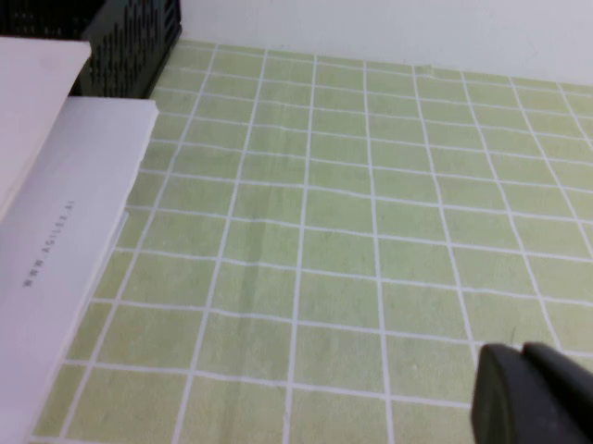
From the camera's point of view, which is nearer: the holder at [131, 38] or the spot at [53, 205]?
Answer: the spot at [53, 205]
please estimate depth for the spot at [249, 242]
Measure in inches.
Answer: 13 in
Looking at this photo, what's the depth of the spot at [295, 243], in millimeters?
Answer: 337 mm
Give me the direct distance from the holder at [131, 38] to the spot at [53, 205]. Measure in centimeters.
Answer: 19 cm
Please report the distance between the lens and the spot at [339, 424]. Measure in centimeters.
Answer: 26 cm
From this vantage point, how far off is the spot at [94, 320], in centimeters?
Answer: 28 cm
